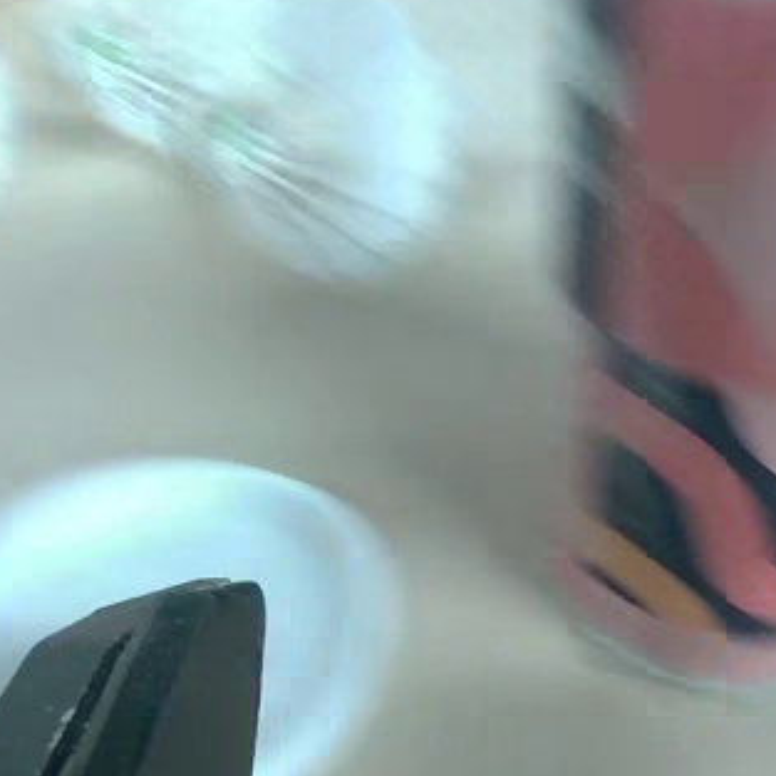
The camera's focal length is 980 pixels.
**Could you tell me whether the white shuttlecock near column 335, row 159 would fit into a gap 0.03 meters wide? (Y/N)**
N.

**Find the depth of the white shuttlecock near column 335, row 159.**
234 millimeters.

